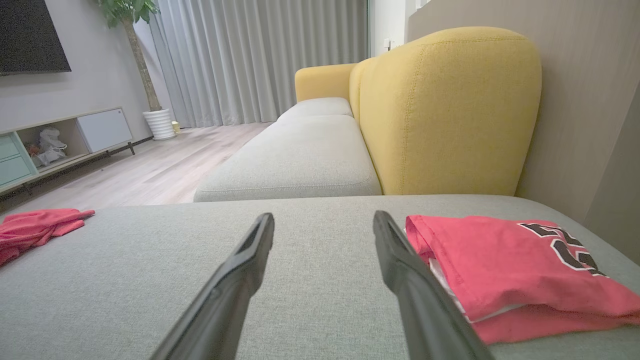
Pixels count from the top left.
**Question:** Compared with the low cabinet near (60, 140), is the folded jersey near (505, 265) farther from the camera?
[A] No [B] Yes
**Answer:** A

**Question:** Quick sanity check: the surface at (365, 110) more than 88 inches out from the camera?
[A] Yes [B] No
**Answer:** B

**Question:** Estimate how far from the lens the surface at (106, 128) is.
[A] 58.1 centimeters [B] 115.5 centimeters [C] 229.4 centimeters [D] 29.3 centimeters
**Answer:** C

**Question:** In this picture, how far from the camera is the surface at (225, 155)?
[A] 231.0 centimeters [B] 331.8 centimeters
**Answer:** A

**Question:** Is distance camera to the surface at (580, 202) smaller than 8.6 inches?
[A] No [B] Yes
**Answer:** A

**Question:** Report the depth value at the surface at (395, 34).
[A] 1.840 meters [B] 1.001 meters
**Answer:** A

